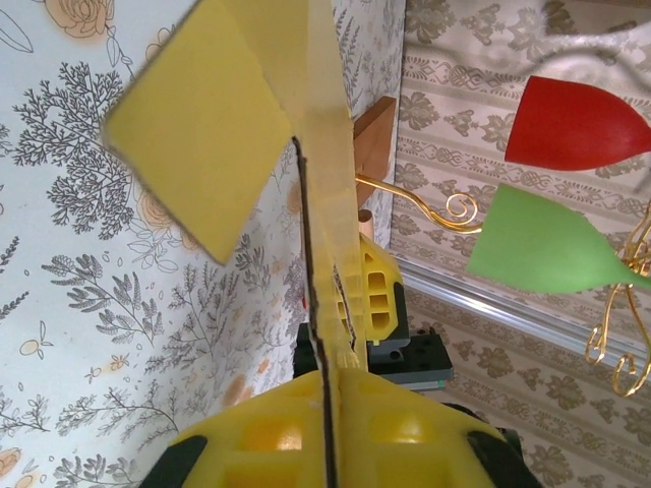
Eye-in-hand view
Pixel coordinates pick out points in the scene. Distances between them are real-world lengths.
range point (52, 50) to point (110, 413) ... 0.22 meters
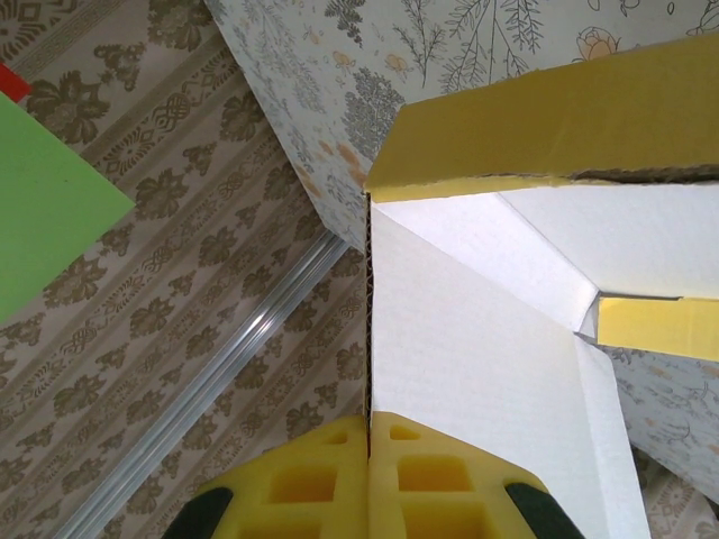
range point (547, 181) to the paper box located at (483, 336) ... 0.09 meters
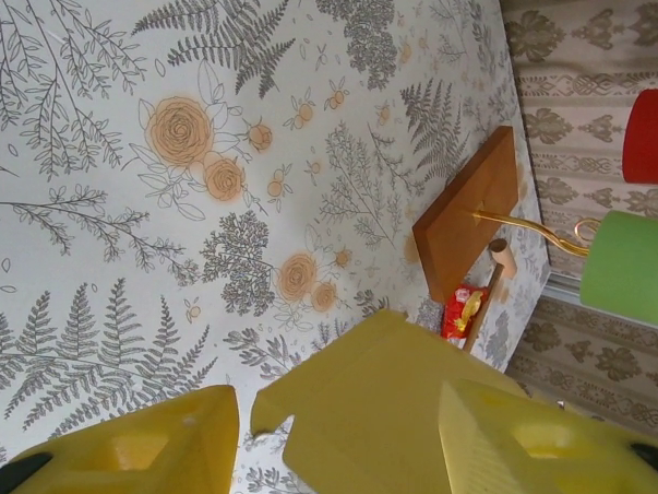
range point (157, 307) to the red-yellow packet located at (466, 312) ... 0.41 meters
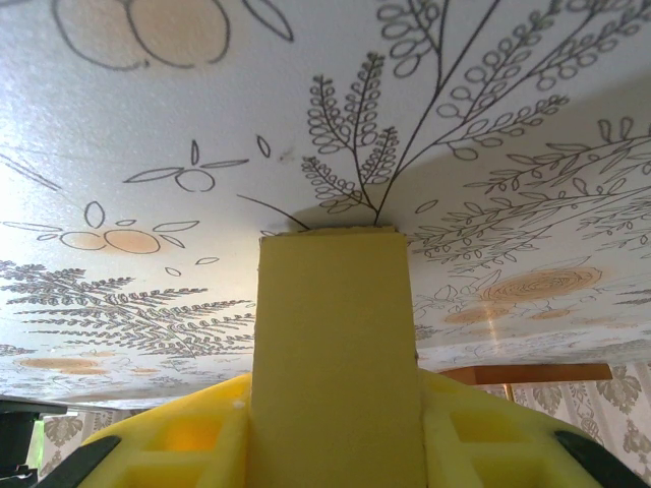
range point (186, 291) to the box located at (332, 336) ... 0.06 meters
